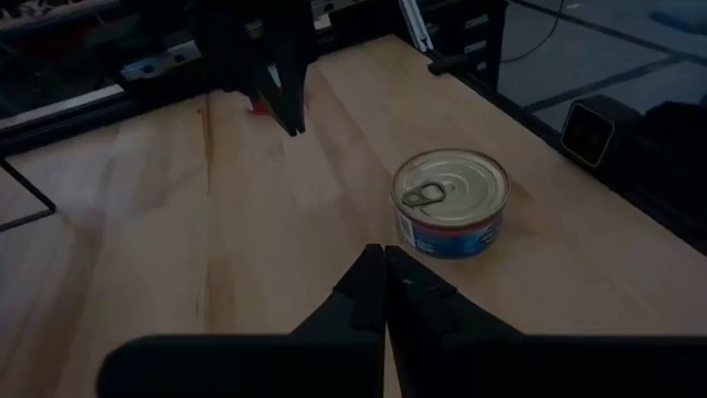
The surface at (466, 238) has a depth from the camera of 24.9 centimeters.
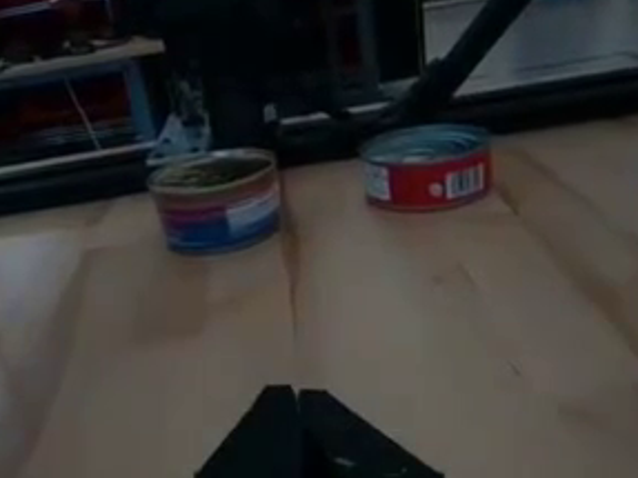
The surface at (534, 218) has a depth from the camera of 43.6 centimeters.
